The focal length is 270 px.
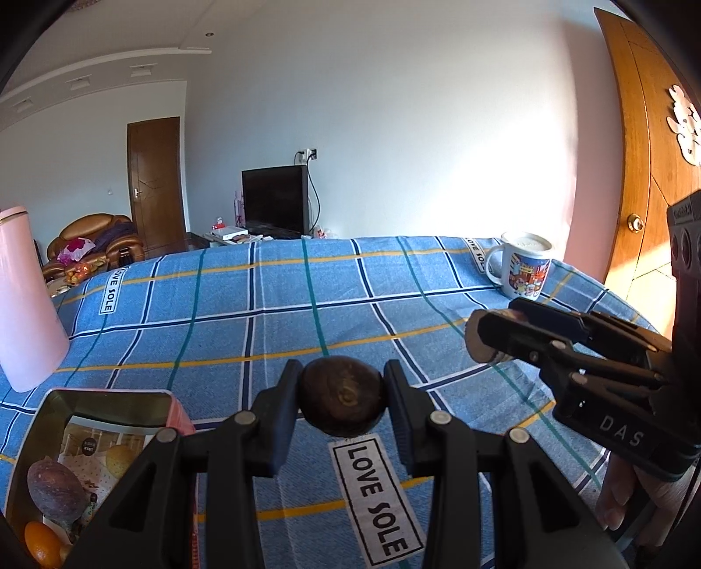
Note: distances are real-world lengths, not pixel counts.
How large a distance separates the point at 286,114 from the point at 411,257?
5.891 feet

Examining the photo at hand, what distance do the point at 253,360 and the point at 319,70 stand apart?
1819mm

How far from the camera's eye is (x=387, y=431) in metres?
0.179

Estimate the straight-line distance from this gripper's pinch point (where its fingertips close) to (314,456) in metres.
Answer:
0.079

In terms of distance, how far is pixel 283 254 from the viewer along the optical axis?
0.376 m

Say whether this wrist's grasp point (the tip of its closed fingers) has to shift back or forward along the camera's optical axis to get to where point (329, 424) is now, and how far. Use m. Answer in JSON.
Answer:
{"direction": "back", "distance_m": 0.035}

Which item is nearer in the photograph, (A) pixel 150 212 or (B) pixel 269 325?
(B) pixel 269 325

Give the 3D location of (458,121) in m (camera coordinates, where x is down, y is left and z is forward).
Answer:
(-0.783, -0.509, 0.903)

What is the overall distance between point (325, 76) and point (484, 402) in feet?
5.968

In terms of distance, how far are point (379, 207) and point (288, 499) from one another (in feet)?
4.639

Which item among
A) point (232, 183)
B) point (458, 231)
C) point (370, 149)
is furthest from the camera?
point (232, 183)

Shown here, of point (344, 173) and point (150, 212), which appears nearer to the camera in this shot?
point (344, 173)

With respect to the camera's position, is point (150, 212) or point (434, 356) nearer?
point (434, 356)

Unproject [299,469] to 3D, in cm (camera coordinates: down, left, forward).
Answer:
(11.1, 2.8, 14.8)

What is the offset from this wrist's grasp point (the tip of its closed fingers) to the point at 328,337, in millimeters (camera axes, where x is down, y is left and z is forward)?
(6, 15, 155)

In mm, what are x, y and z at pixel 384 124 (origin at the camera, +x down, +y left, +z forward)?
(-900, -212, 1153)

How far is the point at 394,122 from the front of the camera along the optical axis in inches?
43.82

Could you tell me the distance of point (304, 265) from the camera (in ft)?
1.223

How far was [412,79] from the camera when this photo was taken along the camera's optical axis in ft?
3.073

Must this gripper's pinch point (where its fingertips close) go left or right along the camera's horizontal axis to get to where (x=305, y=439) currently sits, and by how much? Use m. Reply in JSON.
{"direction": "left", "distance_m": 0.027}

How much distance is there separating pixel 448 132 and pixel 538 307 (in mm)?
1168

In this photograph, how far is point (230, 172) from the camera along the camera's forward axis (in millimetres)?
2342

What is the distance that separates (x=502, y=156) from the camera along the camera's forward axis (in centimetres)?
84.4

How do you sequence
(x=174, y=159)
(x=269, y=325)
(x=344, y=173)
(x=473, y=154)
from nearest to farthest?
1. (x=269, y=325)
2. (x=473, y=154)
3. (x=344, y=173)
4. (x=174, y=159)

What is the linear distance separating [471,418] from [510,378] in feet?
0.229

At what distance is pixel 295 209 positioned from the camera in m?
1.579

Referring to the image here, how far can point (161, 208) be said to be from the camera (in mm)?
3278
